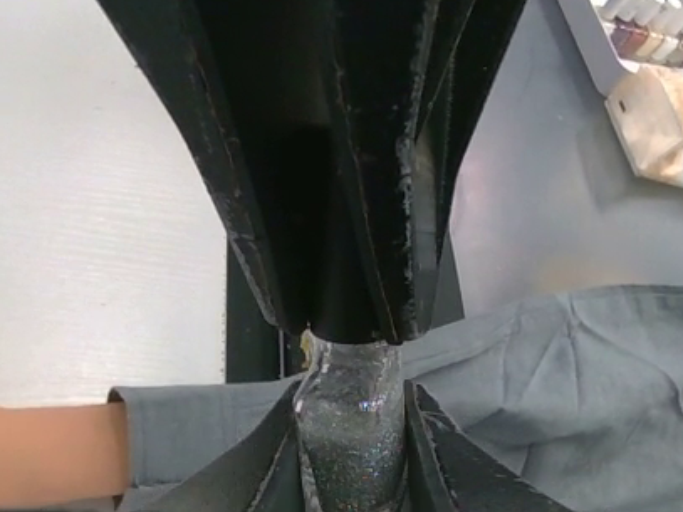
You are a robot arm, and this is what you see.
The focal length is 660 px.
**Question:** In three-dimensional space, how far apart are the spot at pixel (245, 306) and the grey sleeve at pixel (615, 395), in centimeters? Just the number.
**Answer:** 23.5

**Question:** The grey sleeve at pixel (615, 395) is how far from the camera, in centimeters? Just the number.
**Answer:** 38.9

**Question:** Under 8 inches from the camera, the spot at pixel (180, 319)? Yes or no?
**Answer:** No.

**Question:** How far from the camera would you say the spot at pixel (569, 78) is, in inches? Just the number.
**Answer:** 26.7

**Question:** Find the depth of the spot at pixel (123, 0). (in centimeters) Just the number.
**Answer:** 7.7

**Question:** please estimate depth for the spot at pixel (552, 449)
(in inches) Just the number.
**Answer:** 15.1

